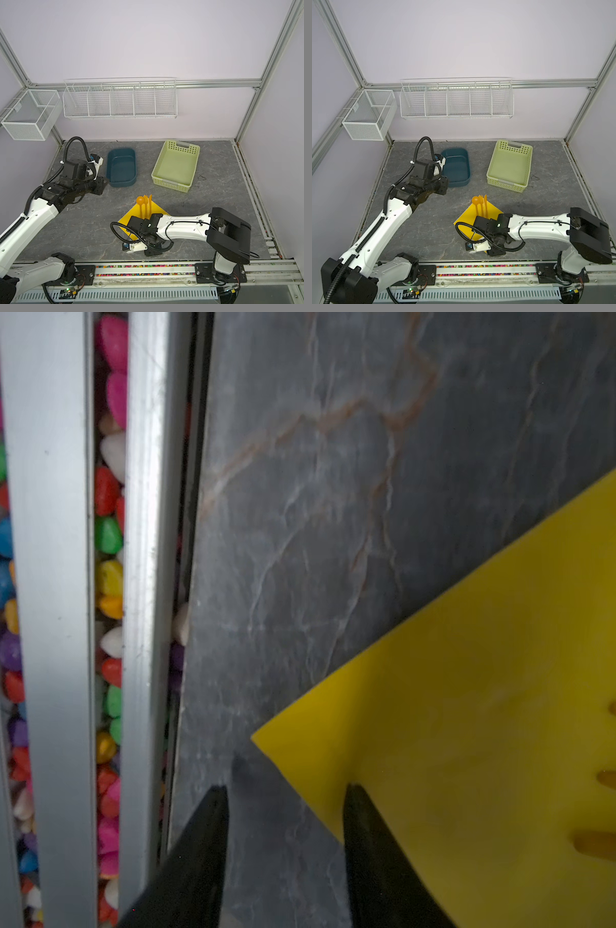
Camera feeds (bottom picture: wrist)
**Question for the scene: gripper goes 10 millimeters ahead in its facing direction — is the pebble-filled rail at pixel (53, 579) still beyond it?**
Yes

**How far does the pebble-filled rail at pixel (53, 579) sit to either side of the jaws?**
Left by 60 millimeters

